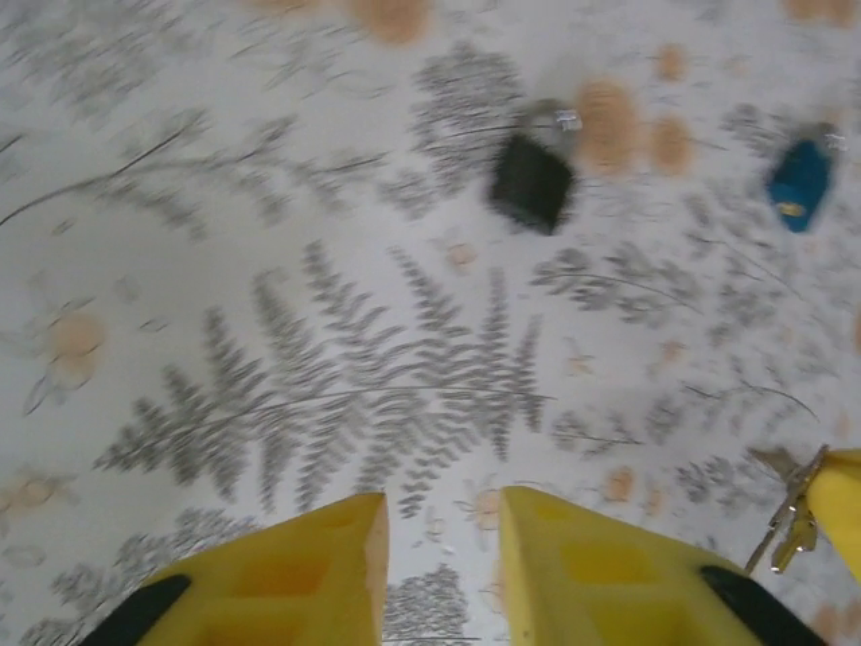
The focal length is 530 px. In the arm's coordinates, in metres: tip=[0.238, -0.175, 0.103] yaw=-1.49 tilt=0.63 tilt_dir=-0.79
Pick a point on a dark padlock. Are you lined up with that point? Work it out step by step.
Dark padlock: pixel (533, 175)
Spot straight below the gripper: (308, 414)
Offset right in the image ≈ 0.084 m
Offset up in the image ≈ 0.083 m
Image right, in the arm's axes = (cos(yaw), sin(yaw)) = (cos(-1.49), sin(-1.49)) = (0.081, -0.997)
Image up, in the arm's axes = (-sin(yaw), cos(yaw)) = (0.997, 0.081)
Move = offset right × image right + offset up × image up = 0.084 × (0.081, -0.997) + 0.083 × (0.997, 0.081) = (0.090, -0.077) m
Goal = tip + move = (0.238, -0.175) + (0.090, -0.077) = (0.328, -0.252) m
Length of the move = √(0.090² + (-0.077)²) = 0.118 m
Lined up (within 0.02 m)? 0.118 ≥ 0.02, so no
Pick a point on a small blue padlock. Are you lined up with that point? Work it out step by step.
Small blue padlock: pixel (799, 182)
Spot straight below the gripper: (308, 414)
Offset right in the image ≈ 0.259 m
Offset up in the image ≈ 0.094 m
Image right, in the arm's axes = (cos(yaw), sin(yaw)) = (cos(-1.49), sin(-1.49)) = (0.081, -0.997)
Image up, in the arm's axes = (-sin(yaw), cos(yaw)) = (0.997, 0.081)
Move = offset right × image right + offset up × image up = 0.259 × (0.081, -0.997) + 0.094 × (0.997, 0.081) = (0.115, -0.251) m
Goal = tip + move = (0.238, -0.175) + (0.115, -0.251) = (0.353, -0.426) m
Length of the move = √(0.115² + (-0.251)²) = 0.276 m
Lined up (within 0.02 m)? 0.276 ≥ 0.02, so no
